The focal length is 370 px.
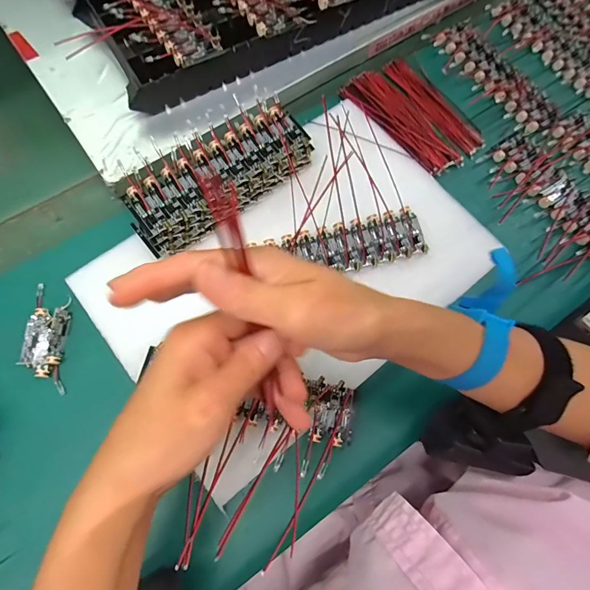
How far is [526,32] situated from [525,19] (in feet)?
0.079

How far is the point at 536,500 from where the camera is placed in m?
0.214

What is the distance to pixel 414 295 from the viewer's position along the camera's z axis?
0.315 metres

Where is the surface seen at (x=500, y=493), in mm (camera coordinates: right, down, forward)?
(128, 124, 232)

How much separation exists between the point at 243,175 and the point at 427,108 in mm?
216

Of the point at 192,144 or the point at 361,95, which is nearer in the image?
the point at 192,144

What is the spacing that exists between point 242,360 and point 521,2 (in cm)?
55.4

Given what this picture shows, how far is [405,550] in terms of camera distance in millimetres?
215

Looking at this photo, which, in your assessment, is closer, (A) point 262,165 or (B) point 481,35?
(A) point 262,165

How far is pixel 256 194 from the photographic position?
0.332 m

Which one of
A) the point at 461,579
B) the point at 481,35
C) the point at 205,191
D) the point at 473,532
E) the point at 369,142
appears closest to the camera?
the point at 461,579

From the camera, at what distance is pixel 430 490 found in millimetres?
348

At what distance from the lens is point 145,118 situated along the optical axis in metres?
0.352

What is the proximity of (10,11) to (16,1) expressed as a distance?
1.6 cm

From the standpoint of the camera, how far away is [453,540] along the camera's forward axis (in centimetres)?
21.6

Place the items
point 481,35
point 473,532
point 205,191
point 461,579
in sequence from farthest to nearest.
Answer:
point 481,35
point 205,191
point 473,532
point 461,579

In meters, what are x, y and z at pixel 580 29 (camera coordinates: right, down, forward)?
(0.335, -0.311, 0.438)

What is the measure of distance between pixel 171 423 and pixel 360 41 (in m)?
0.418

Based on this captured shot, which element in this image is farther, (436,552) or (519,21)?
(519,21)

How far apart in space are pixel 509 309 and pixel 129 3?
0.444 meters

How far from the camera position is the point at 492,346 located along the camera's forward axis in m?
0.202

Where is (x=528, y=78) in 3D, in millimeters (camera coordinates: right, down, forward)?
(251, -233, 401)

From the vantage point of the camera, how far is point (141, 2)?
348mm
